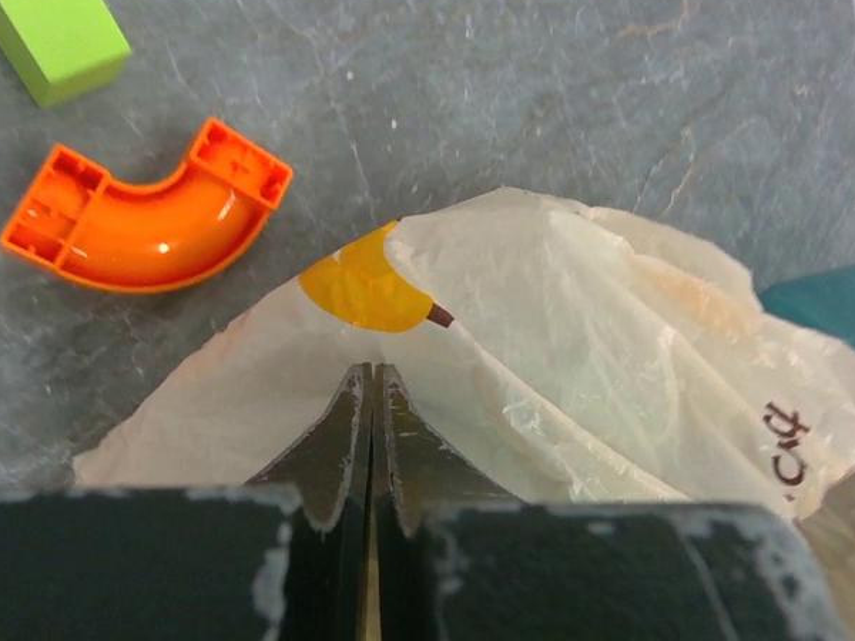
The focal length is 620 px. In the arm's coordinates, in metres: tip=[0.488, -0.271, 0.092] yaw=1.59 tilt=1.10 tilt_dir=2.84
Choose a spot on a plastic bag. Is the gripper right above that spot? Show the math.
Plastic bag: pixel (574, 334)
Where the gripper would land: (256, 378)
Error right in the picture ≈ 0.041 m
Error up in the picture ≈ 0.010 m
Picture right, in the arm's axes = (cos(yaw), sin(yaw)) = (cos(1.59), sin(1.59)) = (-0.019, 1.000)
Picture up, in the arm's axes = (-sin(yaw), cos(yaw)) = (-1.000, -0.019)
Move = error right · picture right + error up · picture up = 0.041 · (-0.019, 1.000) + 0.010 · (-1.000, -0.019) = (-0.011, 0.041) m
Target = tip + move = (0.488, -0.271) + (-0.011, 0.041) = (0.477, -0.230) m
Length of the move = √((-0.011)² + 0.041²) = 0.042 m
Lined up (within 0.02 m)? 0.042 ≥ 0.02, so no
